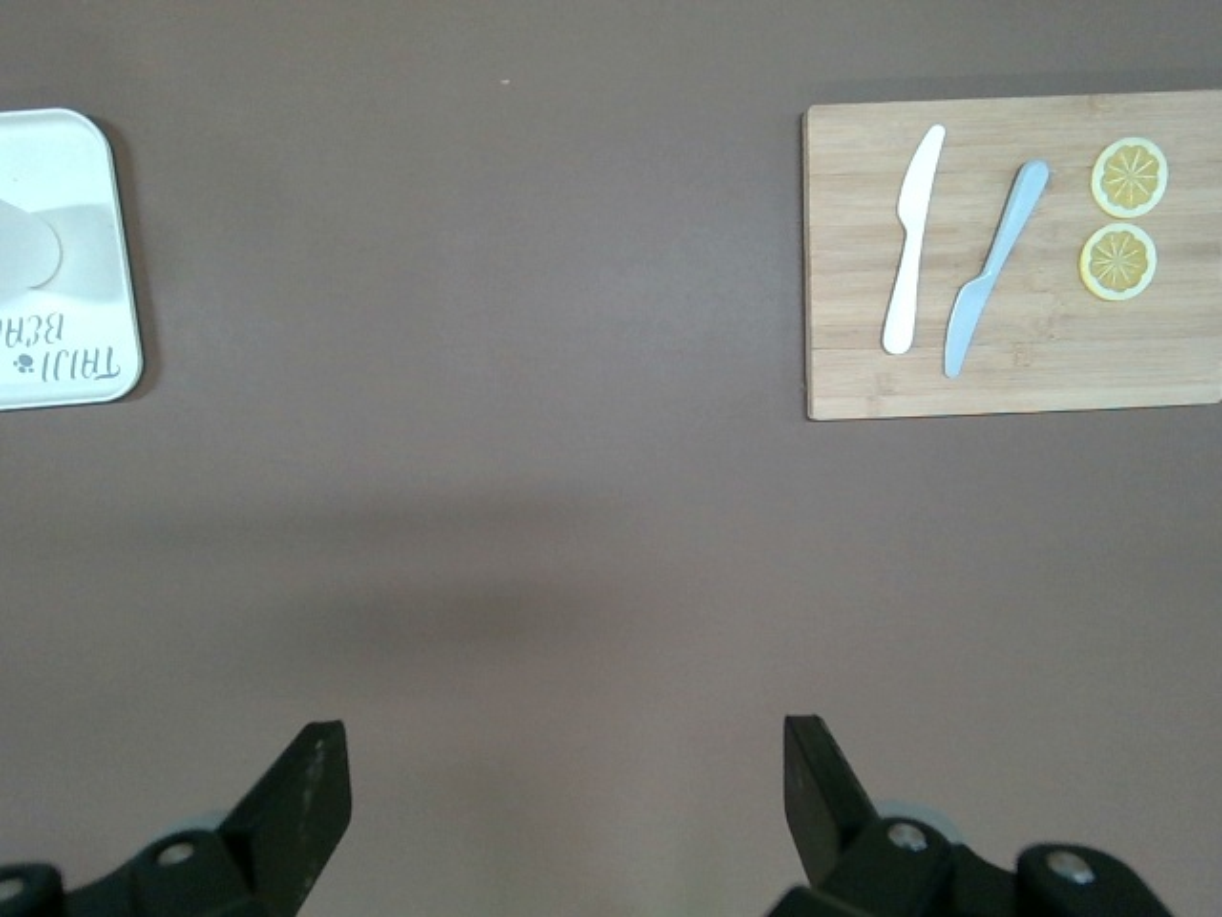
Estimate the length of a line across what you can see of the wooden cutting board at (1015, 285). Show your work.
Real span ≈ 23.8 cm
Edges: (1009, 98), (1020, 411)
Span in the image = √((1020 - 1009)² + (411 - 98)²) = 313 px
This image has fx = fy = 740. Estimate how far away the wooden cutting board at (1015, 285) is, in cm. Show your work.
Distance from the camera = focal length · real span / span in the image = 740 · 23.8 / 313 = 56.3 cm
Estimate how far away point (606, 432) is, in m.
0.592
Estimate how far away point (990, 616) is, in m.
0.610
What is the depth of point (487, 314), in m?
0.582
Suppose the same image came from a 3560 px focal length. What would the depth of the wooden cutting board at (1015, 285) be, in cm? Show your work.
Distance from the camera = focal length · real span / span in the image = 3560 · 23.8 / 313 = 270.7 cm
